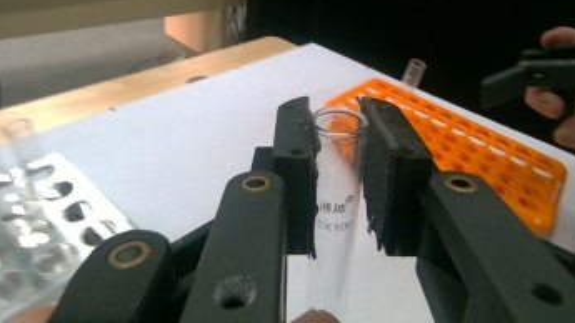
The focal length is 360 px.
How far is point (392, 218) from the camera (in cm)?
8.3
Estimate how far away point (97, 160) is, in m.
0.358
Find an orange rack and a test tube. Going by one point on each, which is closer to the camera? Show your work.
Orange rack: pixel (470, 150), depth ≈ 38.7 cm
Test tube: pixel (340, 124), depth ≈ 10.4 cm
Depths: 10.4 < 38.7
Closer to the camera: test tube
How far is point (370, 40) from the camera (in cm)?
133.1
